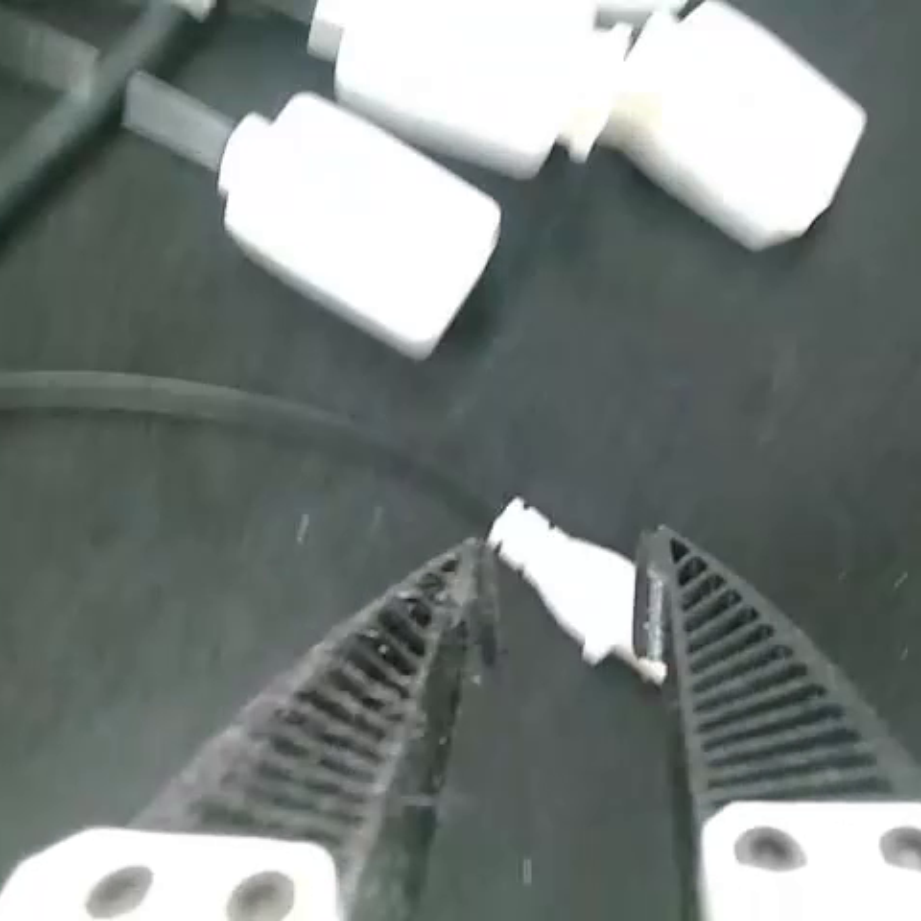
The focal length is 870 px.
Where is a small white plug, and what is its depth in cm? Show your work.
Location: (572, 586)
Edges: (554, 618), (625, 559)
Span in the image = √((625 - 554)² + (618 - 559)²) = 92 px
Real span ≈ 2.1 cm
Depth = focal length · real span / span in the image = 870 · 2.1 / 92 = 19.9 cm
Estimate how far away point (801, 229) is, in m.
0.210
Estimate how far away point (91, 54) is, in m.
0.176
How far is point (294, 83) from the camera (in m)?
0.186
